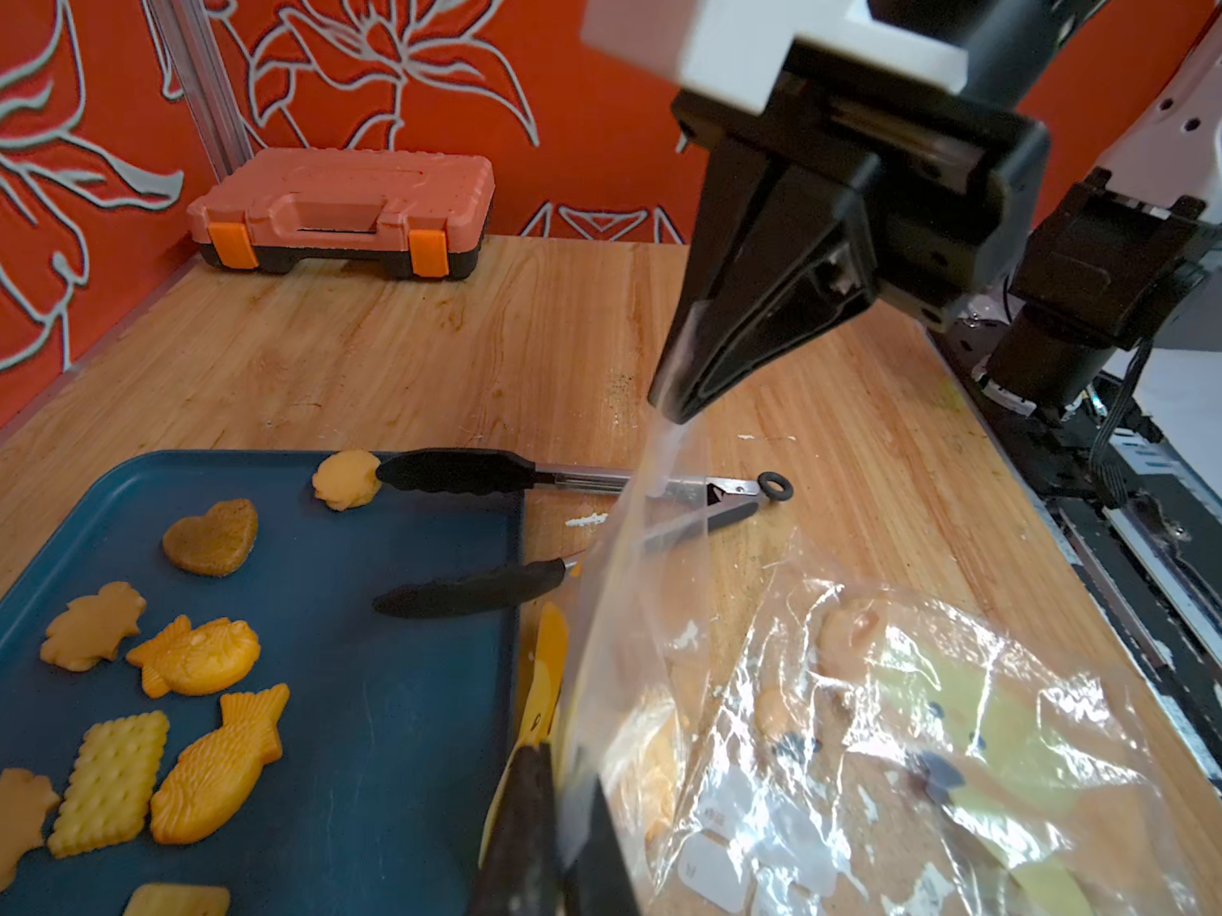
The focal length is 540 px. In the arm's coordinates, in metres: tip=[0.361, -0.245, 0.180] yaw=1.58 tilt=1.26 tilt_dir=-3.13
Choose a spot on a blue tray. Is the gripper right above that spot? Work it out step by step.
Blue tray: pixel (344, 857)
Going straight down, the gripper lands at: (562, 773)
Error right in the picture: about -0.091 m
Error up in the picture: about 0.020 m (measured in the arm's xy plane; from this camera angle, the point appears below the landing spot)
Picture right, in the arm's axes = (cos(yaw), sin(yaw)) = (cos(1.58), sin(1.58)) = (-0.009, 1.000)
Picture up, in the arm's axes = (-sin(yaw), cos(yaw)) = (-1.000, -0.009)
Move = error right * picture right + error up * picture up = -0.091 * (-0.009, 1.000) + 0.020 * (-1.000, -0.009) = (-0.019, -0.091) m
Goal = tip + move = (0.361, -0.245) + (-0.019, -0.091) = (0.342, -0.336) m
Length of the move = sqrt((-0.019)^2 + (-0.091)^2) = 0.093 m
Lined up (within 0.02 m)? 0.093 >= 0.02, so no
